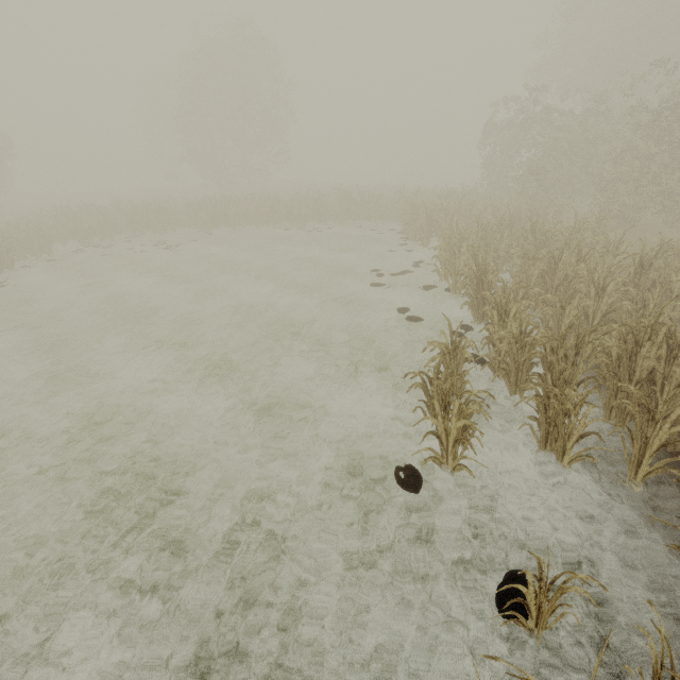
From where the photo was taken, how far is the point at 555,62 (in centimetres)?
2633

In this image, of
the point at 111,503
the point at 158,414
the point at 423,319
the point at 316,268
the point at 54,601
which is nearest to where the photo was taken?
the point at 54,601

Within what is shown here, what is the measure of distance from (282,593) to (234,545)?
0.92 m

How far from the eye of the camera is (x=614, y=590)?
139 inches

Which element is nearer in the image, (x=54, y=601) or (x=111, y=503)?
(x=54, y=601)

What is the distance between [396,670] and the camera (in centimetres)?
323

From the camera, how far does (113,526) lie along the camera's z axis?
4.82 metres

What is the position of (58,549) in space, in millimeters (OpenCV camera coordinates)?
(-3778, 2821, 4570)

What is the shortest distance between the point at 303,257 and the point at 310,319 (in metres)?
6.53

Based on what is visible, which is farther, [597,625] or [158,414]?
[158,414]

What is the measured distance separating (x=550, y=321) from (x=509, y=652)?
6062mm

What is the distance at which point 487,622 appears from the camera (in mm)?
3463

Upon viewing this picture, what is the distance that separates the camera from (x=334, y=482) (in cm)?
523

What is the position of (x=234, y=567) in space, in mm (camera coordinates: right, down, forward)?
(-1318, 2841, 4238)

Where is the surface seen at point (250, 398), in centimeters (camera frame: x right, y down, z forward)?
(-188, 124, 713)

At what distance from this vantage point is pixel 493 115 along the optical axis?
69.4 ft

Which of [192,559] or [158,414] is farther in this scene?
[158,414]

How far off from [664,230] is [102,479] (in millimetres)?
19573

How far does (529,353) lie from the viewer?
16.9 feet

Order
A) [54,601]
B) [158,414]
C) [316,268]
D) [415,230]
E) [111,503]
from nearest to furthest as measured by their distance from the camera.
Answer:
[54,601]
[111,503]
[158,414]
[316,268]
[415,230]

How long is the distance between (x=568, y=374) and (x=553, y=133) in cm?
1685
